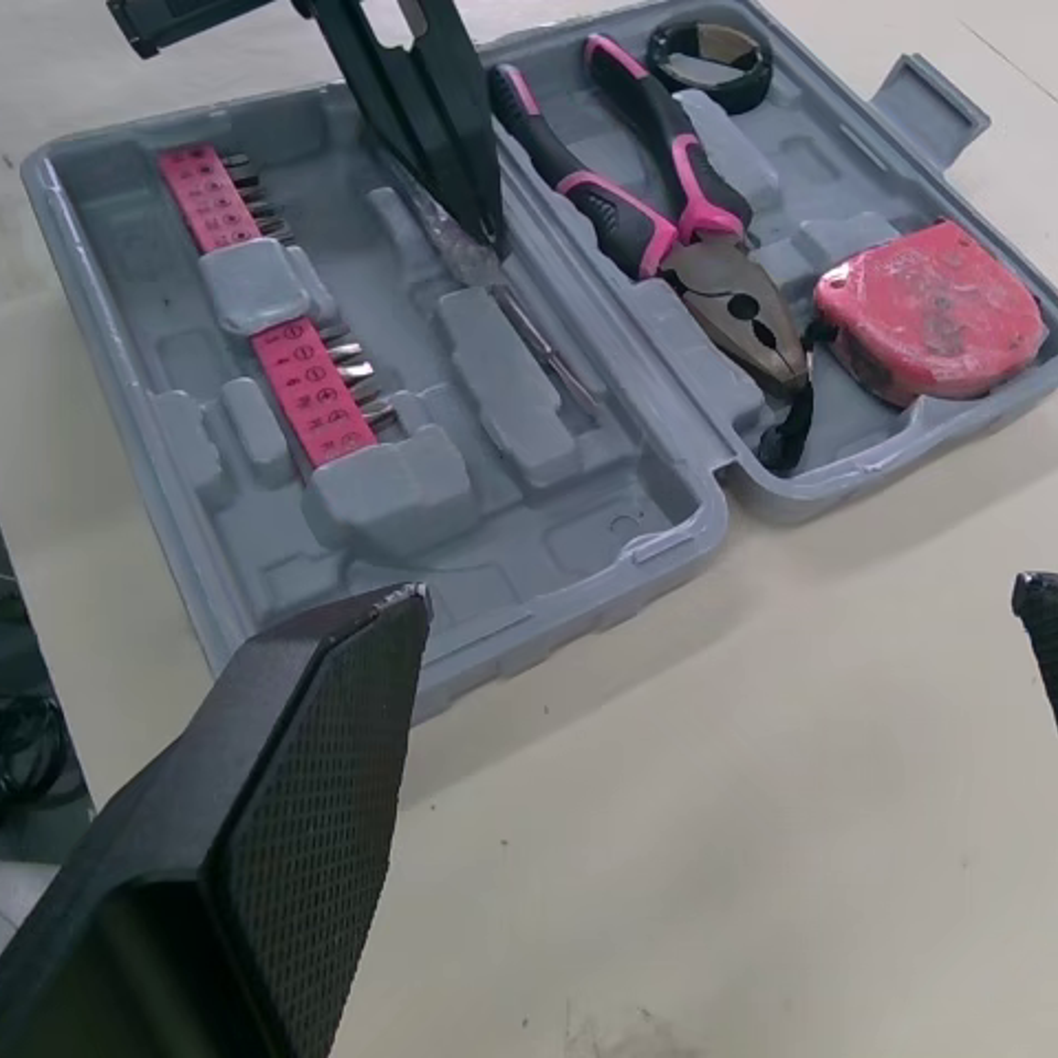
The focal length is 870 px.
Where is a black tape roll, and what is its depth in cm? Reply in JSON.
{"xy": [713, 42], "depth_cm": 32.7}
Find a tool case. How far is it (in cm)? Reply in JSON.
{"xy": [545, 516], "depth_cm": 21.2}
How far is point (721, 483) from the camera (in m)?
0.229
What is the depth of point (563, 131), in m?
0.294
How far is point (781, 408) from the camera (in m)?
0.239
